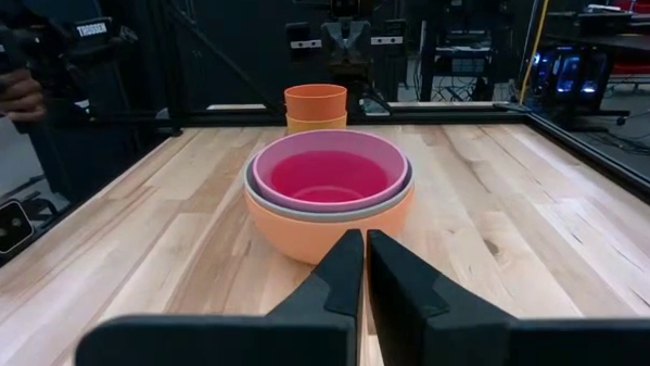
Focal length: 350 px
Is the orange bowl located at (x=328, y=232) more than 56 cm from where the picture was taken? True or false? False
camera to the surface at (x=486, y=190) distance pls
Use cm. ~47.1 cm
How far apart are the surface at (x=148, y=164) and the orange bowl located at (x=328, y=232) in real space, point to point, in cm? ~42.0 cm
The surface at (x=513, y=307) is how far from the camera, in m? ~0.289 m
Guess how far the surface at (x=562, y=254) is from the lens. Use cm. ~34.6 cm
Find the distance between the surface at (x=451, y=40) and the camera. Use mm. ~2689 mm
